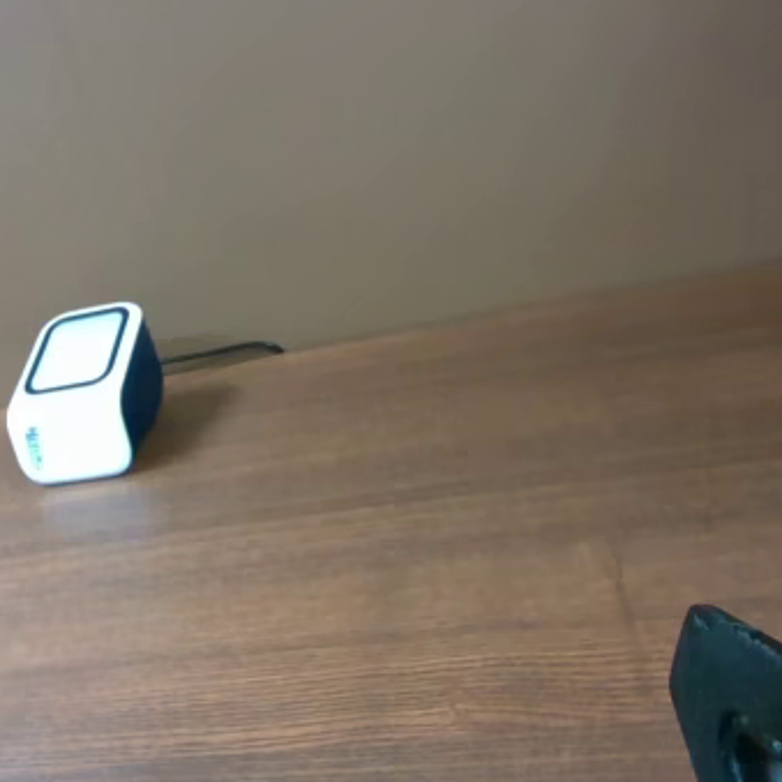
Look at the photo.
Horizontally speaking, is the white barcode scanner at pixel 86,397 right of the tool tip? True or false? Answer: False
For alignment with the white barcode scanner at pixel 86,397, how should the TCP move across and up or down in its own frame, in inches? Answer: Left 6.2 in, down 6.4 in
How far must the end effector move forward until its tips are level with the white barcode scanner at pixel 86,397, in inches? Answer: 15.0 in
